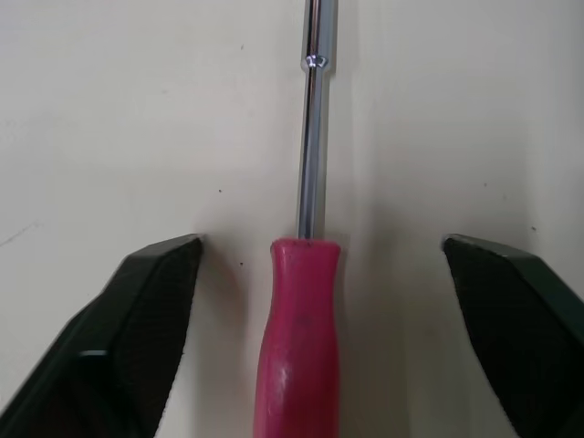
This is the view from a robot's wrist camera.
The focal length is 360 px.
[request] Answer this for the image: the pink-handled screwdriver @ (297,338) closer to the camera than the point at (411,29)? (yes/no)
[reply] yes
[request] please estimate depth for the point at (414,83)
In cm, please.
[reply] 11.6 cm
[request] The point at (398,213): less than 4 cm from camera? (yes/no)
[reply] no
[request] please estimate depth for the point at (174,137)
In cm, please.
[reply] 10.8 cm
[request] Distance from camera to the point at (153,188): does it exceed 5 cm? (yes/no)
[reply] yes
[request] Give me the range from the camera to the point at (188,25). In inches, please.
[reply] 4.5 in
